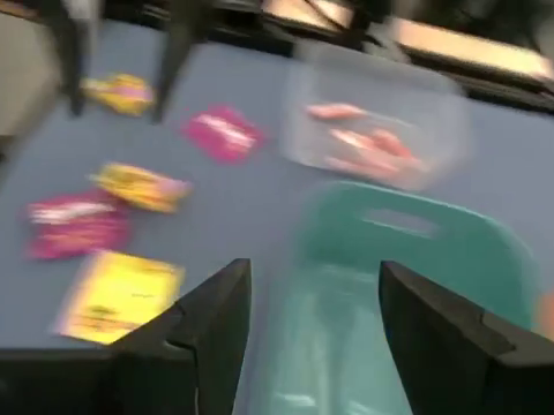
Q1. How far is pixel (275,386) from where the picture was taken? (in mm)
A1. 318 mm

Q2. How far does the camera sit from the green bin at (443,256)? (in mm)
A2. 333 mm

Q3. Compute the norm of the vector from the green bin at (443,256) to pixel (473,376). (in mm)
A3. 295 mm

